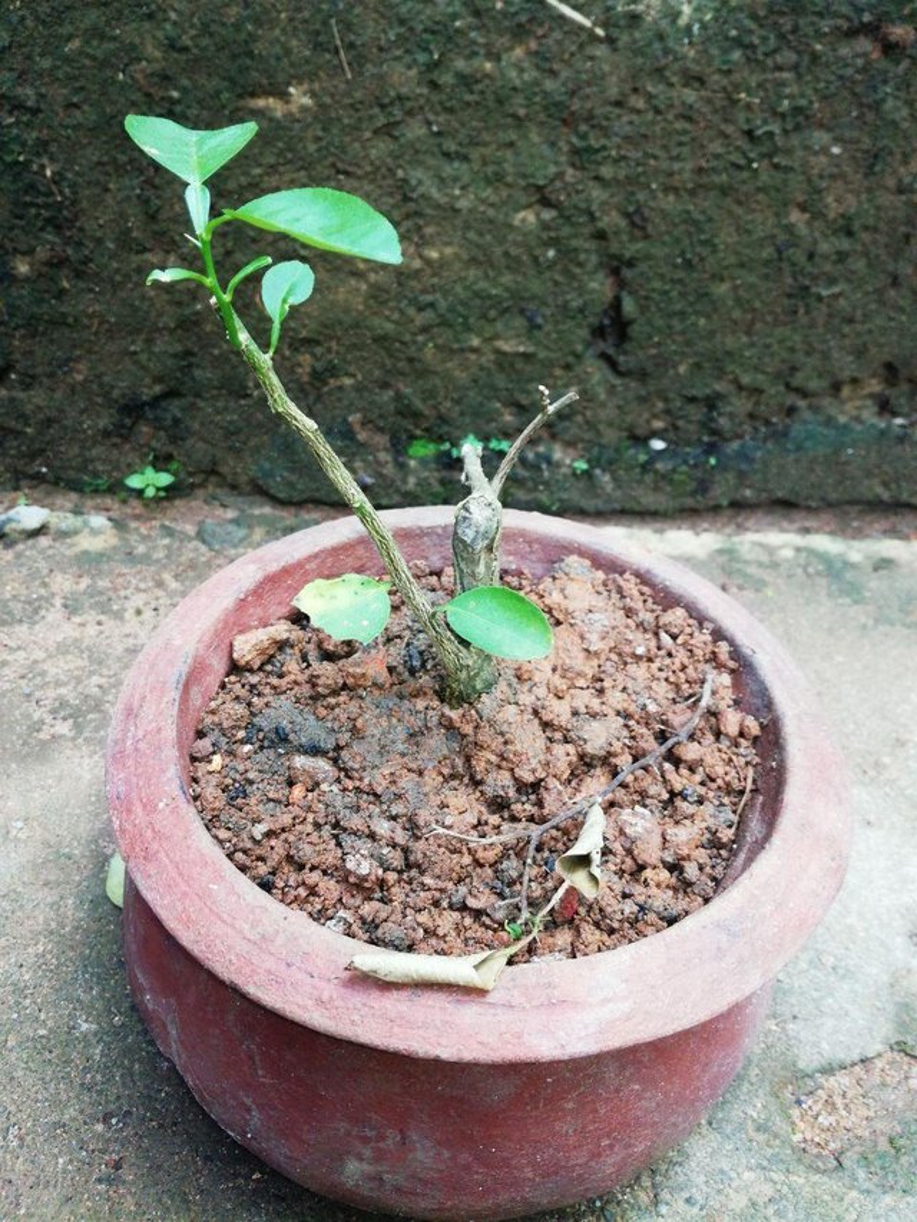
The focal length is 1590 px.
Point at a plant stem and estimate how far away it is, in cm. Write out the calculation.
Location: (433, 623)
Endpoints: (215, 294), (479, 695)
Apparent size = sqrt((479 - 215)**2 + (695 - 294)**2) = 480 px
True size ~ 18.4 cm
Distance = focal length * true size / apparent size = 1590 * 18.4 / 480 = 60.9 cm
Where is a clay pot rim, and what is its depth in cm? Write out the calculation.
Location: (520, 994)
Endpoints: (113, 817), (830, 897)
Apparent size = sqrt((830 - 113)**2 + (897 - 817)**2) = 721 px
True size ~ 25.5 cm
Distance = focal length * true size / apparent size = 1590 * 25.5 / 721 = 56.2 cm
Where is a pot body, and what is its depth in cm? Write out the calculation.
Location: (423, 1103)
Endpoints: (159, 1046), (681, 1138)
Apparent size = sqrt((681 - 159)**2 + (1138 - 1046)**2) = 530 px
True size ~ 19.3 cm
Distance = focal length * true size / apparent size = 1590 * 19.3 / 530 = 57.9 cm
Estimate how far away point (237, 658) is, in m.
0.66
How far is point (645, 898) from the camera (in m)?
0.60
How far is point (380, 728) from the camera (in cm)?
63.1
